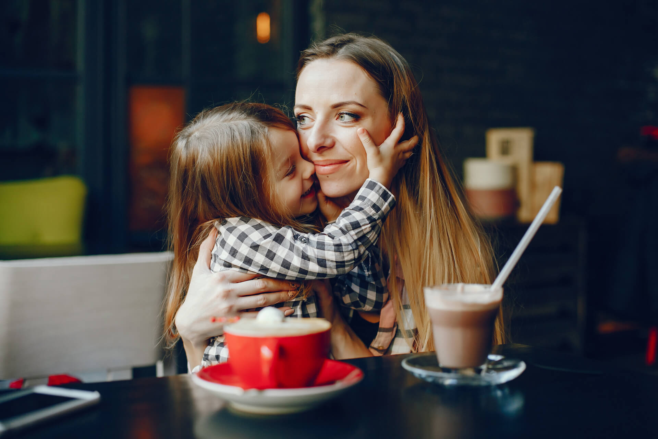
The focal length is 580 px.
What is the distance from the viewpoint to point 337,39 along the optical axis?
1452mm

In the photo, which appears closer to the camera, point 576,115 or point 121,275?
point 121,275

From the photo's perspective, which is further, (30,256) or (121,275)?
(30,256)

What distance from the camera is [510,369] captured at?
29.8 inches

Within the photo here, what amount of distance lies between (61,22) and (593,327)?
418 cm

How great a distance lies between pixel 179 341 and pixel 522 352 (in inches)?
33.6

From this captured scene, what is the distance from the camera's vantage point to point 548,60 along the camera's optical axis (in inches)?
173

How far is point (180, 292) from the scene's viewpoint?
1395 mm

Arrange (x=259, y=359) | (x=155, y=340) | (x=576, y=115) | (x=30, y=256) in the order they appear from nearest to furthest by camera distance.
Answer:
1. (x=259, y=359)
2. (x=155, y=340)
3. (x=30, y=256)
4. (x=576, y=115)

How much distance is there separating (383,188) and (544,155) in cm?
358

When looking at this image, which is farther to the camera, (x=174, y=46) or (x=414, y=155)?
(x=174, y=46)

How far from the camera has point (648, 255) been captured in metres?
3.39

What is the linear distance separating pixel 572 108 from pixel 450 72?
1173mm

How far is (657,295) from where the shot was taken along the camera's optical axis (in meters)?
3.34

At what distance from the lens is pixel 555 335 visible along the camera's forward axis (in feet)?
11.9

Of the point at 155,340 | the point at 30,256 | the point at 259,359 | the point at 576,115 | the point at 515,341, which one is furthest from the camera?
the point at 576,115

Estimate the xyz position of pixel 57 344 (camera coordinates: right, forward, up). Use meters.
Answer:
(-0.56, 1.20, -0.26)

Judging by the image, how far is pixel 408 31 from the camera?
3.85m

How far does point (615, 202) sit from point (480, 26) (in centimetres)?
186

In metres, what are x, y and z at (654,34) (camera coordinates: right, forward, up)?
(2.72, 4.86, 1.55)

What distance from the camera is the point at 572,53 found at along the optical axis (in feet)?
14.7

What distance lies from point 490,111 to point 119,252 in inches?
118

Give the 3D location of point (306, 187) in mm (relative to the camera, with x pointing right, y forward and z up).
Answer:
(-53, 1368, 76)
